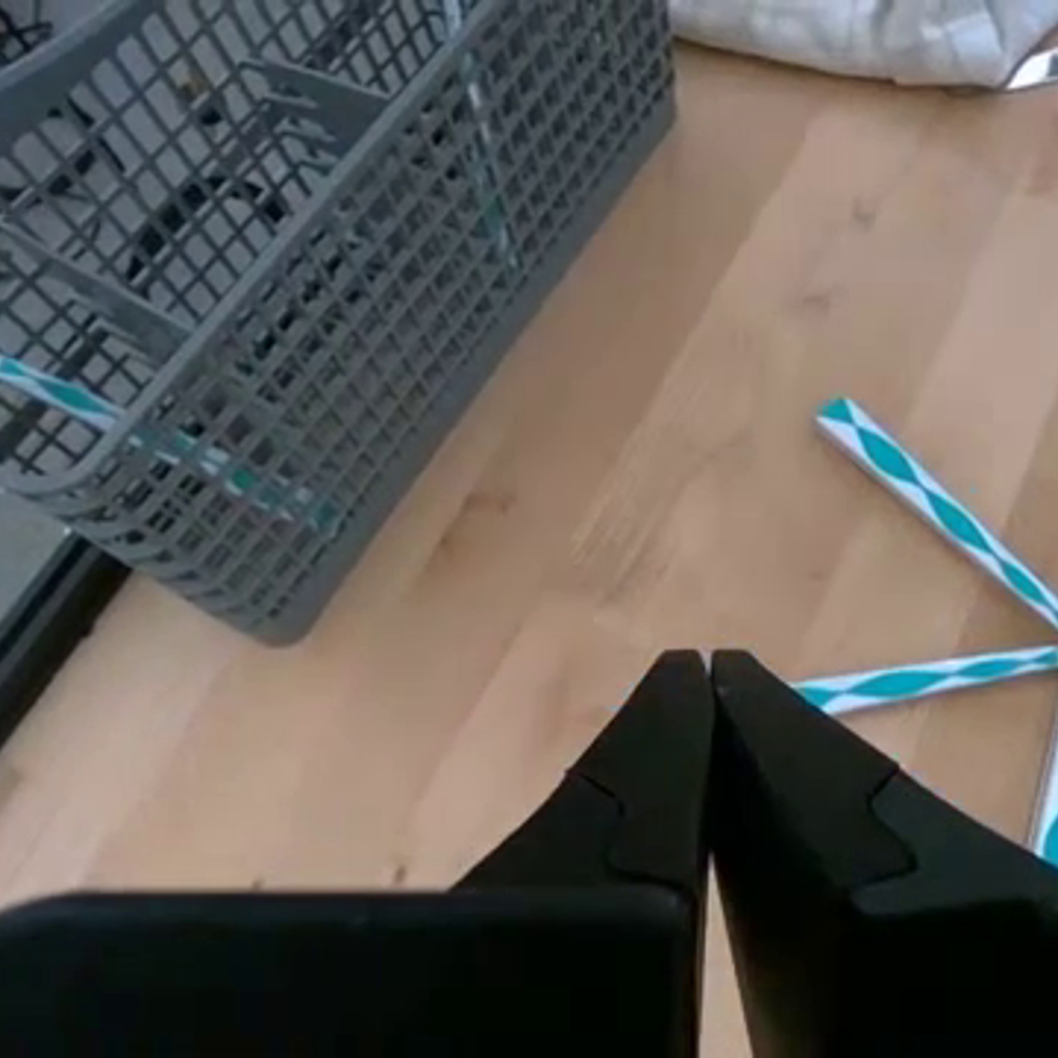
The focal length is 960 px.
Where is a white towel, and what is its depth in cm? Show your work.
Location: (921, 42)
Edges: (700, 44), (1035, 44)
Apparent span = 1035 - 700 = 335 px
Real span: about 15.2 cm
Distance = focal length * real span / apparent span = 960 * 15.2 / 335 = 43.6 cm
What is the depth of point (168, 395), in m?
0.256
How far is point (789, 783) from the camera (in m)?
0.073
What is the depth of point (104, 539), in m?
0.279
